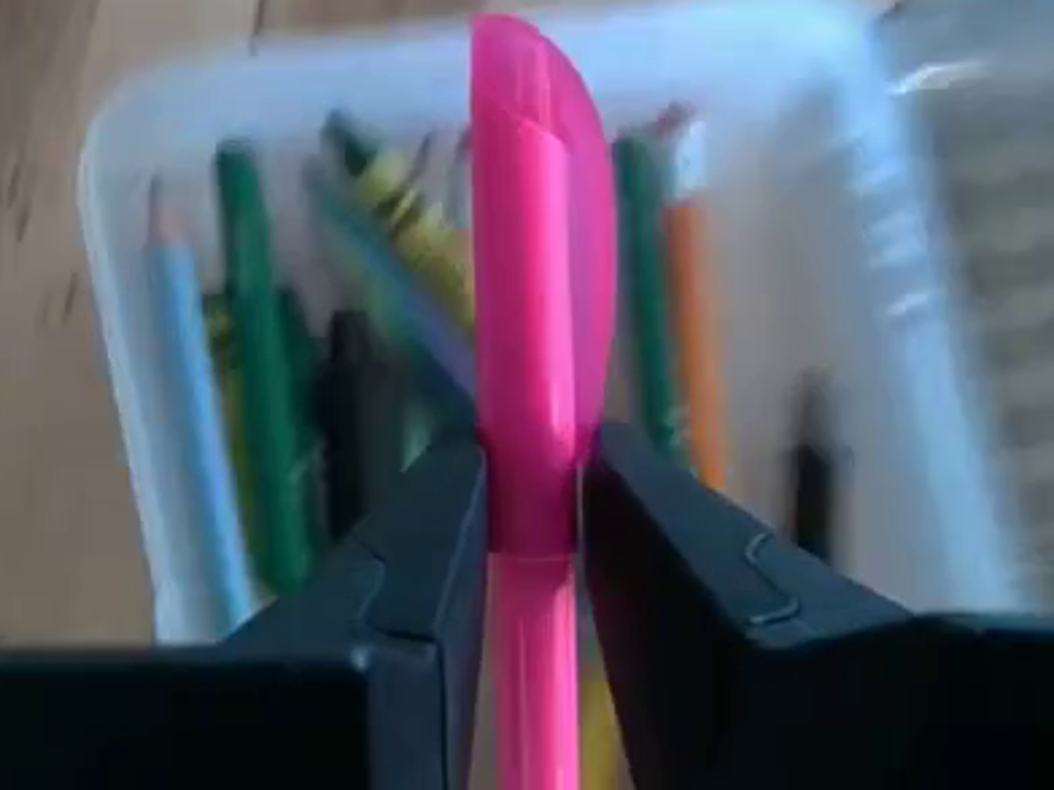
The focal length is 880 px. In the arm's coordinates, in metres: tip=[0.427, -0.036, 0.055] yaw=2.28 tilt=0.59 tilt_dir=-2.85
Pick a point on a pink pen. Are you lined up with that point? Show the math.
Pink pen: at (529, 225)
Going straight down, the gripper lands at: (530, 453)
Gap right in the picture ~ -0.004 m
Gap up in the picture ~ 0.026 m
Picture right, in the arm's axes = (cos(yaw), sin(yaw)) = (cos(2.28), sin(2.28)) = (-0.651, 0.759)
Picture up, in the arm's axes = (-sin(yaw), cos(yaw)) = (-0.759, -0.651)
Move = gap right * picture right + gap up * picture up = -0.004 * (-0.651, 0.759) + 0.026 * (-0.759, -0.651) = (-0.017, -0.020) m
Goal = tip + move = (0.427, -0.036) + (-0.017, -0.020) = (0.410, -0.056) m
Distance to move = sqrt((-0.017)**2 + (-0.020)**2) = 0.026 m
Lined up (within 0.02 m)? 0.026 >= 0.02, so no
